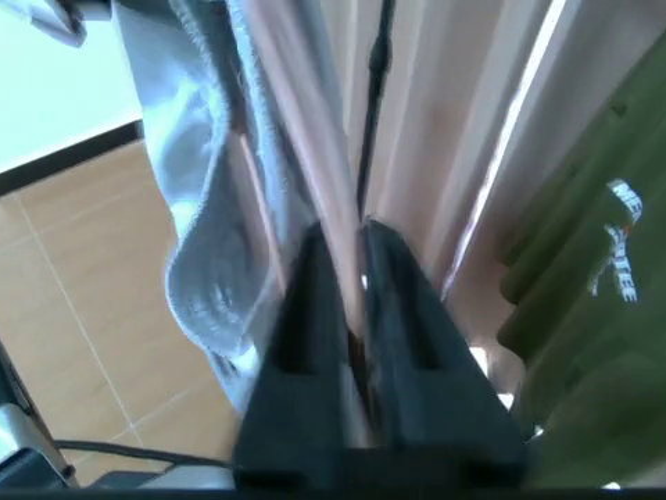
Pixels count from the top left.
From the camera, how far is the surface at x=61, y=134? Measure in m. ~1.992 meters
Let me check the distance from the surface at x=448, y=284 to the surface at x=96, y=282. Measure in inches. ~47.1 inches
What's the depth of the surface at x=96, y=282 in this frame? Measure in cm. ~156.2 centimeters
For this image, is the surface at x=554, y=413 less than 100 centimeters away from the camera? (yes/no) yes
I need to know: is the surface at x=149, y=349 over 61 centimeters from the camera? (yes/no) yes
